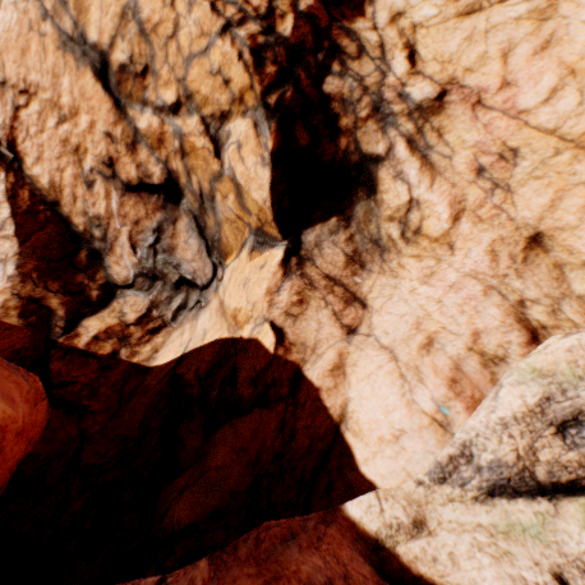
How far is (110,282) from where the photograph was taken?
47.7ft

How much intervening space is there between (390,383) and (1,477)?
22.1 ft

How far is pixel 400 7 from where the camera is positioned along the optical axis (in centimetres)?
1179

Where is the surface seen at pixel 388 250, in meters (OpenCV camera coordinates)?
(2.52, -1.09, 11.23)

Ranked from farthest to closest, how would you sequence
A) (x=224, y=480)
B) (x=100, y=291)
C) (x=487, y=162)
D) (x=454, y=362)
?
(x=100, y=291)
(x=487, y=162)
(x=454, y=362)
(x=224, y=480)

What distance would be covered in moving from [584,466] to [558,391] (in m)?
0.92

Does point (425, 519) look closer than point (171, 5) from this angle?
Yes

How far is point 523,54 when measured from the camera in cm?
1040

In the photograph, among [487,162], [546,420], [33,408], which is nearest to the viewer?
[546,420]

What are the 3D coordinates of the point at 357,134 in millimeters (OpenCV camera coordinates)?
(1666, -4199, 11238)

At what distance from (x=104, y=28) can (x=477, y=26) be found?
10786 millimetres

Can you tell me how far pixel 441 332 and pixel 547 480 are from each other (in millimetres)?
3360

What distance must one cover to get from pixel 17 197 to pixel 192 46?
8.94m

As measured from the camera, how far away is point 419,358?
814 centimetres

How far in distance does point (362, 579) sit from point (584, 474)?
3.07 m

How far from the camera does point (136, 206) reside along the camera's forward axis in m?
14.0

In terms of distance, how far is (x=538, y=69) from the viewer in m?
10.1

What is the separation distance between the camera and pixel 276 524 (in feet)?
16.4

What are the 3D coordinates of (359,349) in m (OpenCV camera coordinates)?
(1.39, 1.23, 8.88)

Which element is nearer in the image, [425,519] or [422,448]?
[425,519]

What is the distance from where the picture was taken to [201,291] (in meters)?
14.0

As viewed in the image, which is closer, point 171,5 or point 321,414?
point 321,414

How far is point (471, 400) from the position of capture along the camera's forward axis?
7554 millimetres
